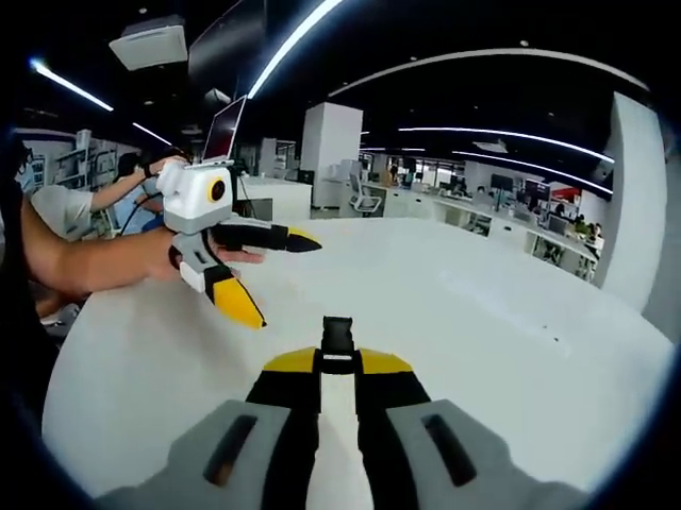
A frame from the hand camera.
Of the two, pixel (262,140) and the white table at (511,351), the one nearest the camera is the white table at (511,351).
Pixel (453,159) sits 4.76 m from the camera.
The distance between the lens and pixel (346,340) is 0.13 m.
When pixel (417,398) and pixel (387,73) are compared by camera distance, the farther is pixel (387,73).
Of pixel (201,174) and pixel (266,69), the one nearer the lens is pixel (201,174).
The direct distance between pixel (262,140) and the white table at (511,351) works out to 6.20 m.
